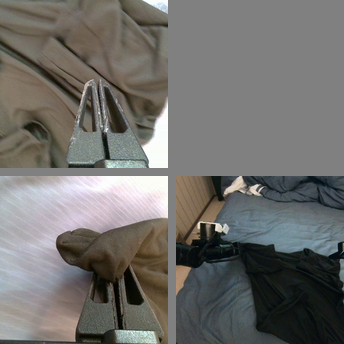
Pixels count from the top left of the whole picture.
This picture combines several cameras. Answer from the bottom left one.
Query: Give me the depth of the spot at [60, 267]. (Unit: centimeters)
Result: Looking through the camera, the spot at [60, 267] is about 14.1cm away.
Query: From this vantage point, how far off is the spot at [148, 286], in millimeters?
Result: The camera sees the spot at [148, 286] at a depth of 173mm.
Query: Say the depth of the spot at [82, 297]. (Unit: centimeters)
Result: From the lens, the spot at [82, 297] is about 14.5cm away.
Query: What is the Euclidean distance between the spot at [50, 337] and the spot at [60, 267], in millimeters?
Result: The spot at [60, 267] lies at a distance from the spot at [50, 337] of about 61mm.
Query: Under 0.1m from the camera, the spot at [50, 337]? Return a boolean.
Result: false
